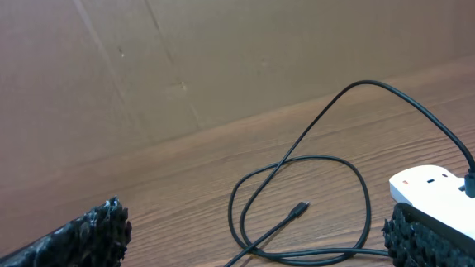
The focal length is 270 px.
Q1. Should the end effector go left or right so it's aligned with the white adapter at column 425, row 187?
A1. Right.

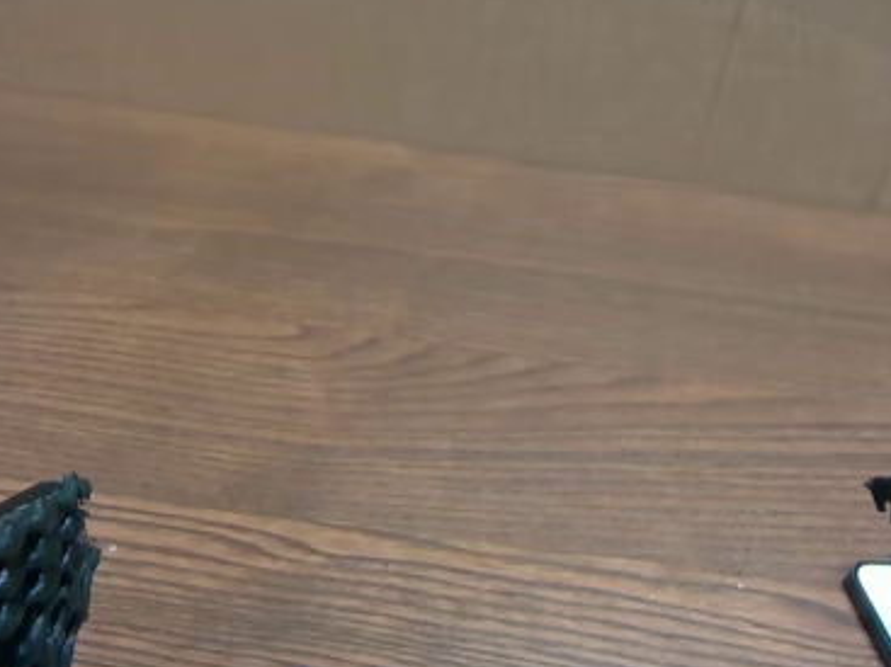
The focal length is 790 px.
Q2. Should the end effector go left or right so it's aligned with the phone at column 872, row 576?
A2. Right.

